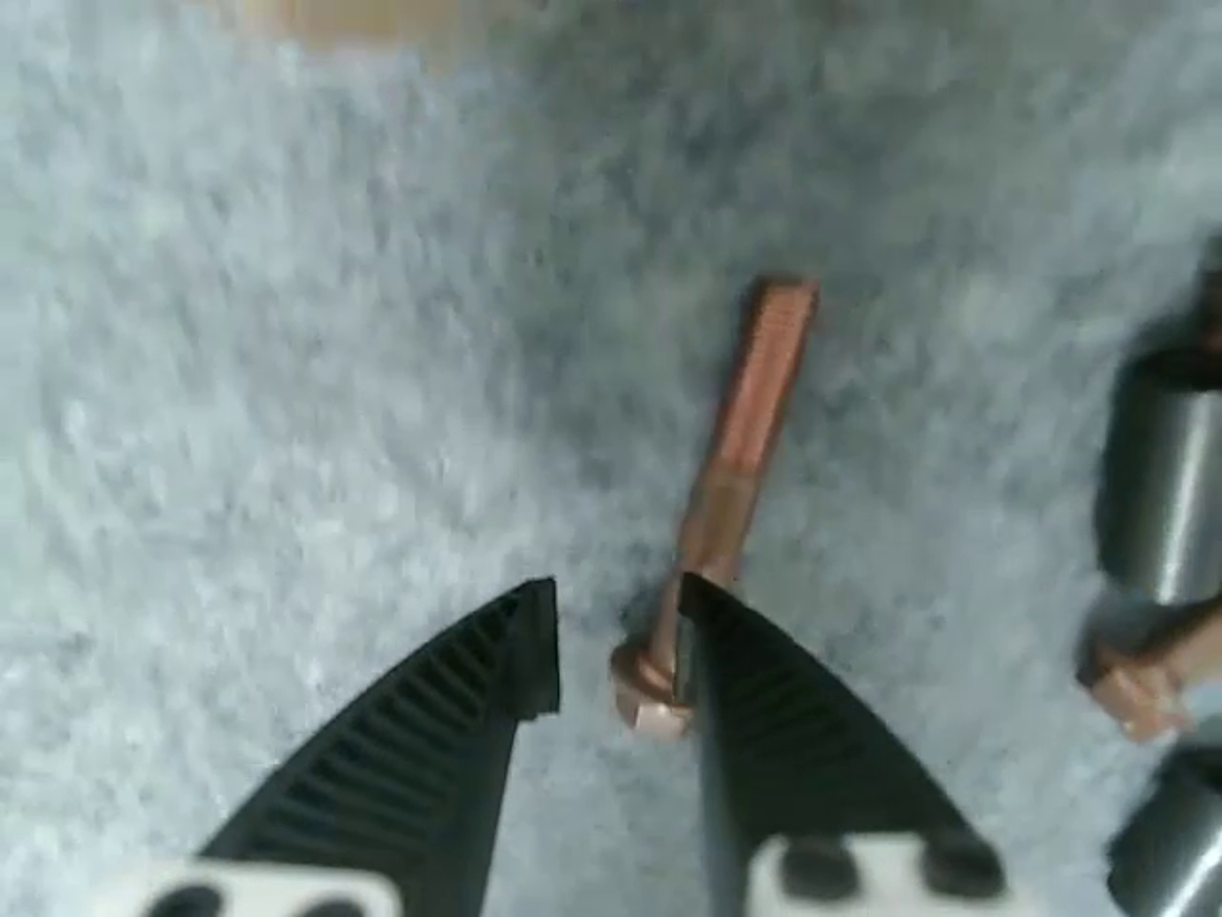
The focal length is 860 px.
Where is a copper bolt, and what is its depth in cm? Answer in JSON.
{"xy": [736, 459], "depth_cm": 13.0}
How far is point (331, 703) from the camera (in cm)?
15.9
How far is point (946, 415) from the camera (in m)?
0.138
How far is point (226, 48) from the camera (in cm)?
11.5
